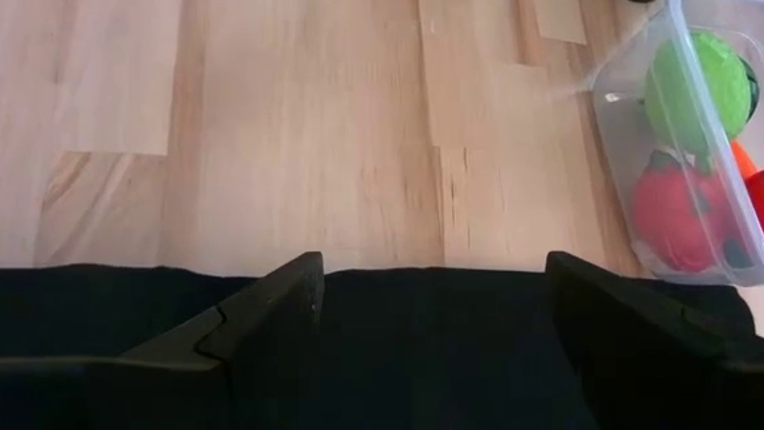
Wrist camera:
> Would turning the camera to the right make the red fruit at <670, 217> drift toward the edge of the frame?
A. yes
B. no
B. no
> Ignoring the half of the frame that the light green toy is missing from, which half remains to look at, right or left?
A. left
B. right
B. right
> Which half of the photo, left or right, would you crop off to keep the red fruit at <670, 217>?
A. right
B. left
B. left
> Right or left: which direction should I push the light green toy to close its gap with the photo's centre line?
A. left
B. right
A. left
